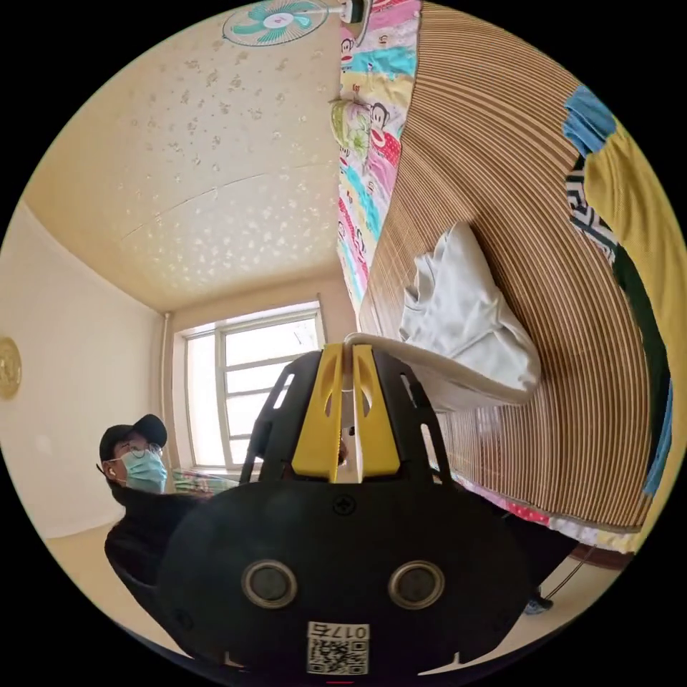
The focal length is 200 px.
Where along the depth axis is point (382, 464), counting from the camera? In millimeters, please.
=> Estimated at 61 millimeters.
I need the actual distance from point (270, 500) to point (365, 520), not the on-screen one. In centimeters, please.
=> My estimate is 2.6 centimeters.
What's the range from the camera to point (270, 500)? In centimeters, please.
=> It's about 4.5 centimeters away.
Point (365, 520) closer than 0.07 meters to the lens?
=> yes
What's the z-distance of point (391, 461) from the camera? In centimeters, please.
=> Roughly 6.2 centimeters.
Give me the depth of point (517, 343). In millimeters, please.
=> Maybe 258 millimeters.
